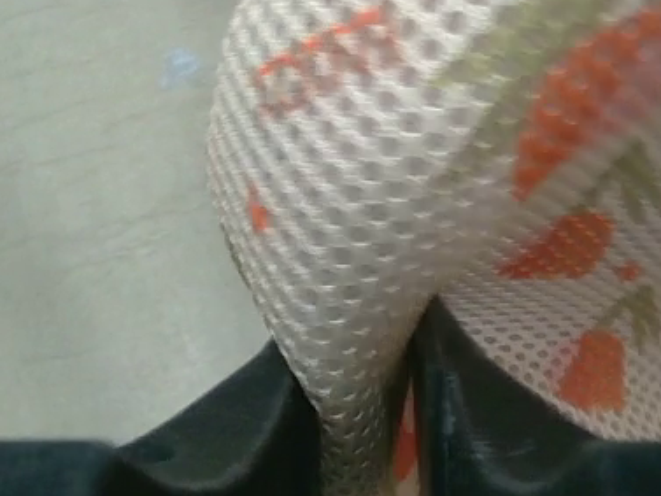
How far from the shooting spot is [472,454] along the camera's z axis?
7.3 cm

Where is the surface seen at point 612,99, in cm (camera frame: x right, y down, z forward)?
(3.4, -1.8, 8.8)

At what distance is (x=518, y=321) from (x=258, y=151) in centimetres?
6.8

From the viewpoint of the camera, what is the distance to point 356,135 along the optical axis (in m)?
0.088

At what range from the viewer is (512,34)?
8.0cm

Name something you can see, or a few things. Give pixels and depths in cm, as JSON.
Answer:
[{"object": "bag", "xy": [621, 58], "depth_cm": 8.4}]

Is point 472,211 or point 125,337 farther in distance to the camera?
point 125,337

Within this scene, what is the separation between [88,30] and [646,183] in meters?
0.253

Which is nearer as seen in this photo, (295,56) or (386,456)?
(295,56)

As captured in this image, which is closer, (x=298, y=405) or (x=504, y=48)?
(x=504, y=48)

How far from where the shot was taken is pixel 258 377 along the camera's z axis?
100mm

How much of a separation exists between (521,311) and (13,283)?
22.1cm

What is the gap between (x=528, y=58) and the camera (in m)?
0.082

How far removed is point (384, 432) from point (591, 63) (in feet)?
0.220

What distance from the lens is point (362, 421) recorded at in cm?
11.5

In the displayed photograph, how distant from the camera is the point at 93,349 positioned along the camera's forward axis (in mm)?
281

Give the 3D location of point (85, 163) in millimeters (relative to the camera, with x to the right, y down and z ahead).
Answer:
(-94, -33, 297)

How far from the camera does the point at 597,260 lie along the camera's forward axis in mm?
136
